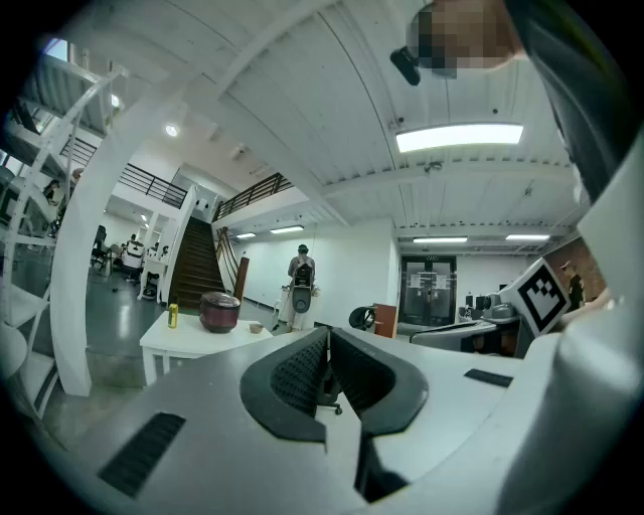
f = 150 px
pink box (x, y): not in the image
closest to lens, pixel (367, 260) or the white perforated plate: no white perforated plate in this image
the rice cooker z-depth (metres): 0.77
